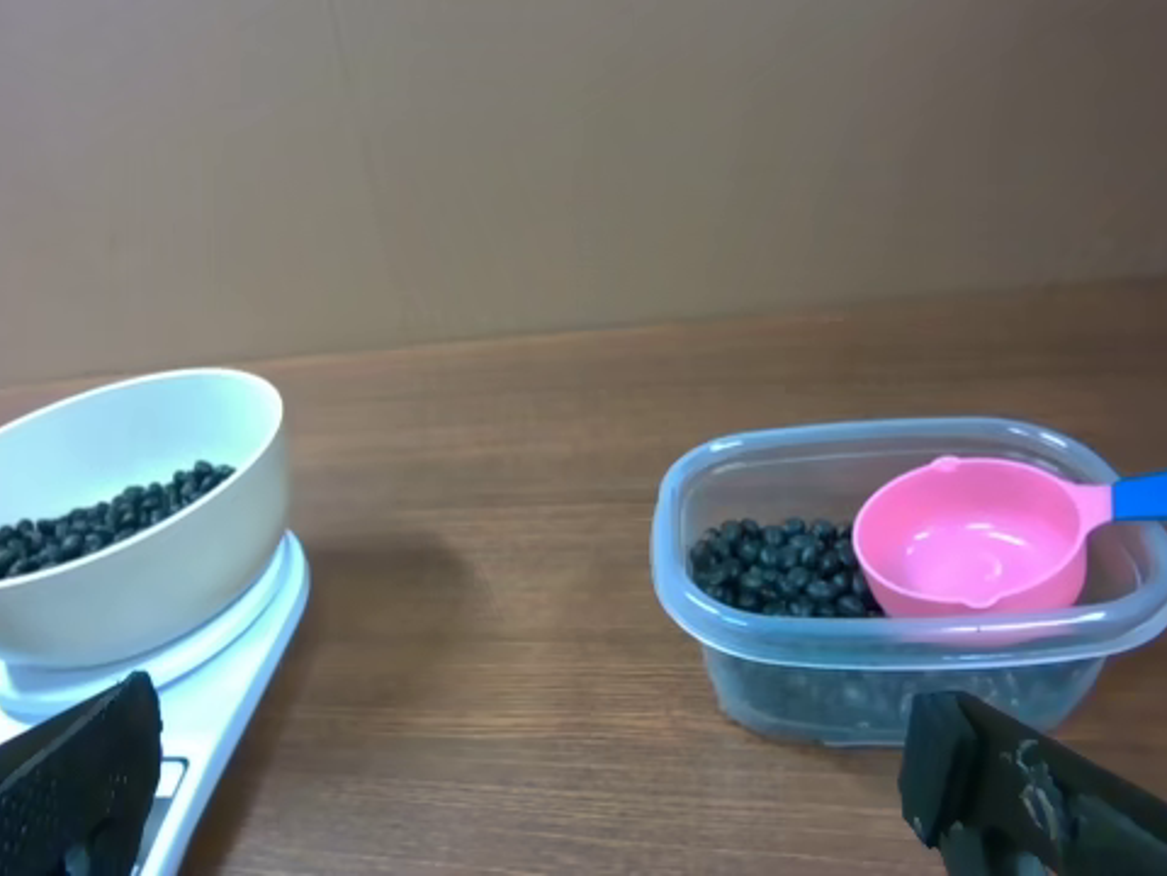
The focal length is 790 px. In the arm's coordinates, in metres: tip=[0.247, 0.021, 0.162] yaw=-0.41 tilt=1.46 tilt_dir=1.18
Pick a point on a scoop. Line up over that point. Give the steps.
Scoop: at (976, 524)
Going straight down, the gripper lands: below the image
Gap right in the image ≈ 0.145 m
Gap up in the image ≈ 0.175 m
Image right, in the arm's axes = (cos(yaw), sin(yaw)) = (cos(-0.41), sin(-0.41)) = (0.917, -0.399)
Image up, in the arm's axes = (-sin(yaw), cos(yaw)) = (0.399, 0.917)
Move = gap right · image right + gap up · image up = 0.145 · (0.917, -0.399) + 0.175 · (0.399, 0.917) = (0.203, 0.103) m
Goal = tip + move = (0.247, 0.021) + (0.203, 0.103) = (0.450, 0.124) m
Distance to move = √(0.203² + 0.103²) = 0.228 m
Lined up before the move (within 0.02 m)? 0.228 ≥ 0.02, so no
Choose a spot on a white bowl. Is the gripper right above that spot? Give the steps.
White bowl: at (96, 609)
Going straight down, the gripper lands: below the image
Gap right in the image ≈ -0.180 m
Gap up in the image ≈ 0.146 m
Image right, in the arm's axes = (cos(yaw), sin(yaw)) = (cos(-0.41), sin(-0.41)) = (0.917, -0.399)
Image up, in the arm's axes = (-sin(yaw), cos(yaw)) = (0.399, 0.917)
Move = gap right · image right + gap up · image up = -0.180 · (0.917, -0.399) + 0.146 · (0.399, 0.917) = (-0.107, 0.206) m
Goal = tip + move = (0.247, 0.021) + (-0.107, 0.206) = (0.140, 0.227) m
Distance to move = √((-0.107)² + 0.206²) = 0.232 m
Lined up (within 0.02 m)? 0.232 ≥ 0.02, so no
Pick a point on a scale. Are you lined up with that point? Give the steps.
Scale: at (215, 667)
Going straight down, the gripper lands: below the image
Gap right in the image ≈ -0.163 m
Gap up in the image ≈ 0.168 m
Image right, in the arm's axes = (cos(yaw), sin(yaw)) = (cos(-0.41), sin(-0.41)) = (0.917, -0.399)
Image up, in the arm's axes = (-sin(yaw), cos(yaw)) = (0.399, 0.917)
Move = gap right · image right + gap up · image up = -0.163 · (0.917, -0.399) + 0.168 · (0.399, 0.917) = (-0.082, 0.219) m
Goal = tip + move = (0.247, 0.021) + (-0.082, 0.219) = (0.165, 0.240) m
Distance to move = √((-0.082)² + 0.219²) = 0.234 m
Lined up (within 0.02 m)? 0.234 ≥ 0.02, so no
